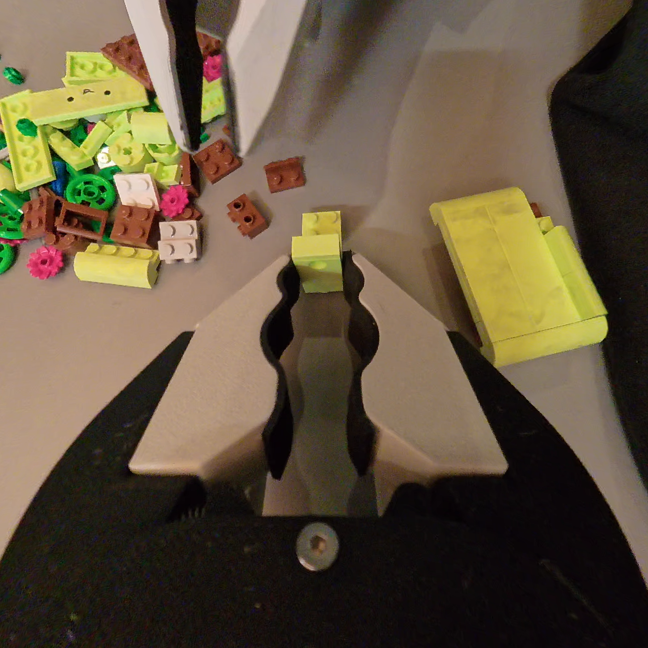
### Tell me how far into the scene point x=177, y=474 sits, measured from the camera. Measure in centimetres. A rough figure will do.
~7 centimetres

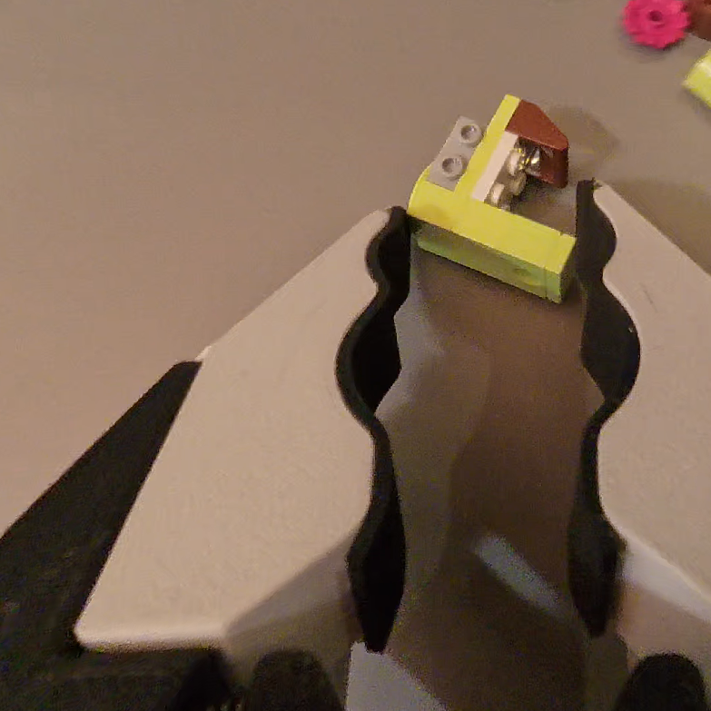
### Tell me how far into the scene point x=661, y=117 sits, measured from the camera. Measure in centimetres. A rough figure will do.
~15 centimetres

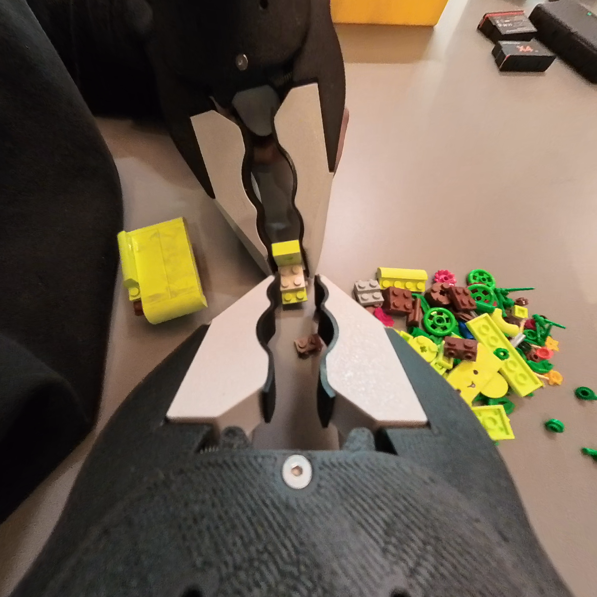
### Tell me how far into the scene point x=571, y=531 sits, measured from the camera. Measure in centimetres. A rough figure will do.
~13 centimetres

